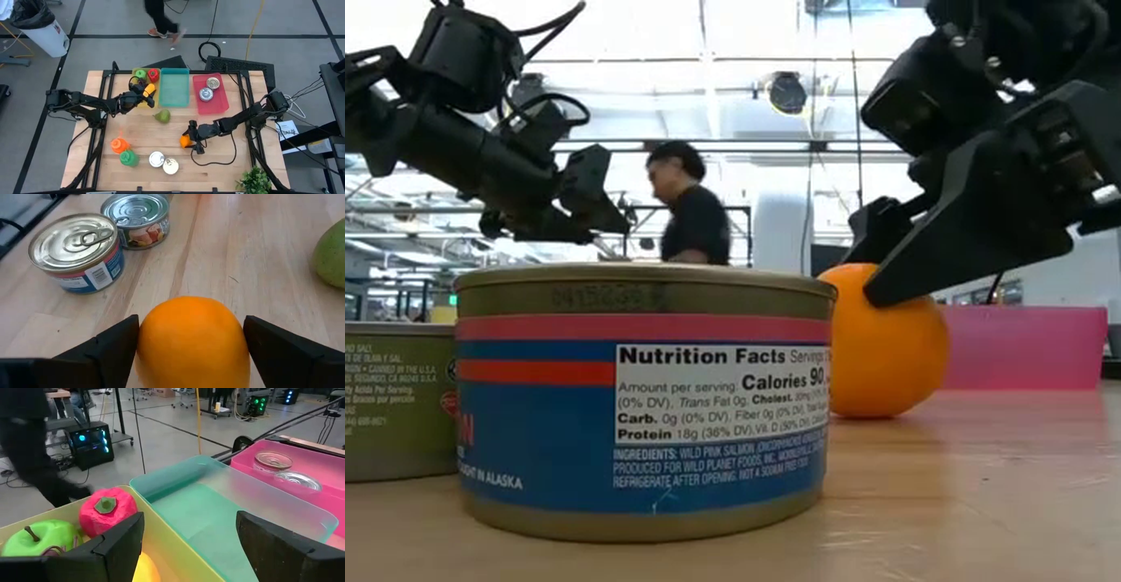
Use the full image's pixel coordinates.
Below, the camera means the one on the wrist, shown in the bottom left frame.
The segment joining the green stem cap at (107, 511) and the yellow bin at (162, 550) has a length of 3.5 inches.
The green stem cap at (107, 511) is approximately 1.1 inches in width.
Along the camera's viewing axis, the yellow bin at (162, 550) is 9.4 inches out.
